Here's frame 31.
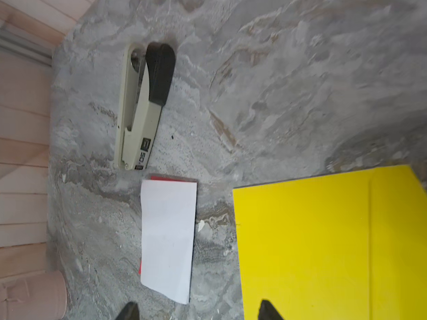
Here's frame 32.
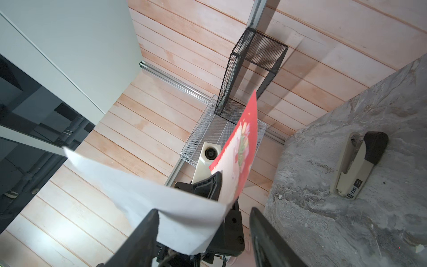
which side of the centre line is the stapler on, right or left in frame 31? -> Left
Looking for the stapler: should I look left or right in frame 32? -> Right
